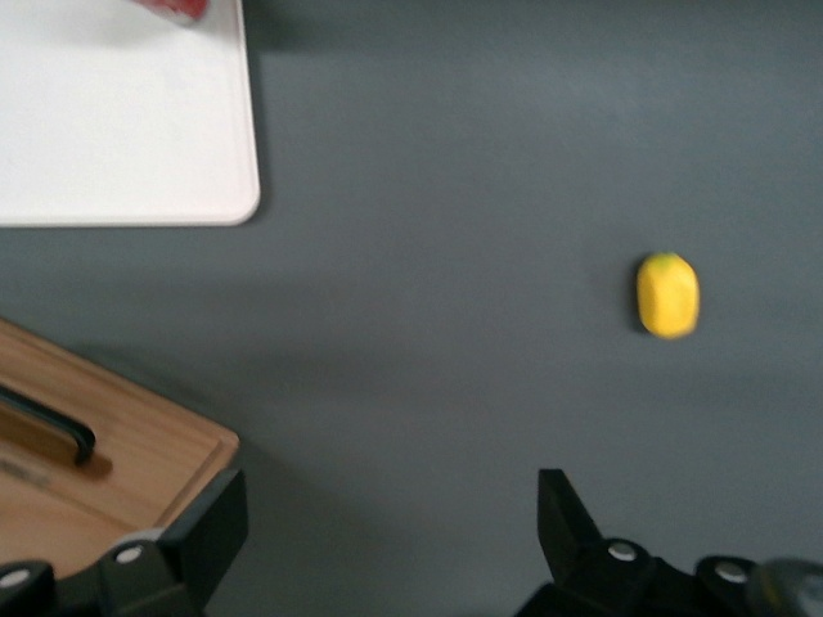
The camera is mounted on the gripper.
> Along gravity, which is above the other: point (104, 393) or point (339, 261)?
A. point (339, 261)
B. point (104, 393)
B.
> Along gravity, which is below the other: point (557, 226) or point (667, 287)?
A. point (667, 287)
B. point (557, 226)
B.
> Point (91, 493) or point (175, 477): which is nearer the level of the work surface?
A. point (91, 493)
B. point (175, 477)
B.
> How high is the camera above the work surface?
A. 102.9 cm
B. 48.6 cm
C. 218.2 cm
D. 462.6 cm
B.
